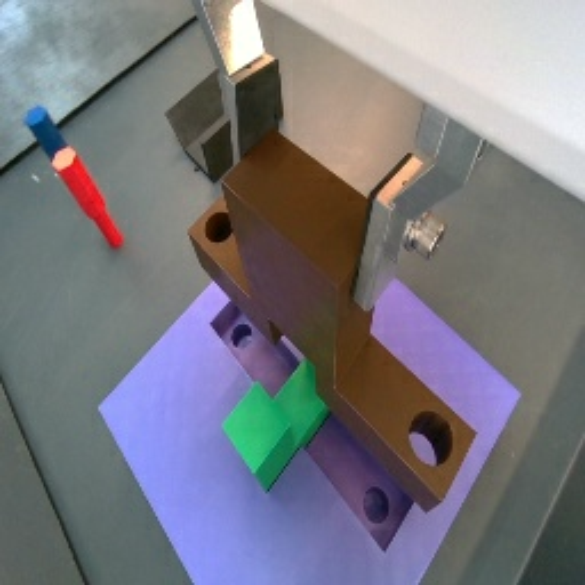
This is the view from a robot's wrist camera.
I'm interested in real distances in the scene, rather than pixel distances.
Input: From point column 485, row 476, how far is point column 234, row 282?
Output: 23.7 cm
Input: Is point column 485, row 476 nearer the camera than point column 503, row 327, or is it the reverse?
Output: point column 485, row 476
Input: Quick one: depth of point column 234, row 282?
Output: 22.9 cm
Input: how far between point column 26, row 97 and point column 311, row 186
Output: 51.6 cm
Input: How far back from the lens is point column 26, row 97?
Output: 47.9 cm
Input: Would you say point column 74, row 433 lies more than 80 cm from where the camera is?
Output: no
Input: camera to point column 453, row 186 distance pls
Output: 9.8 cm
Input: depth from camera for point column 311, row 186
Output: 15.1 cm
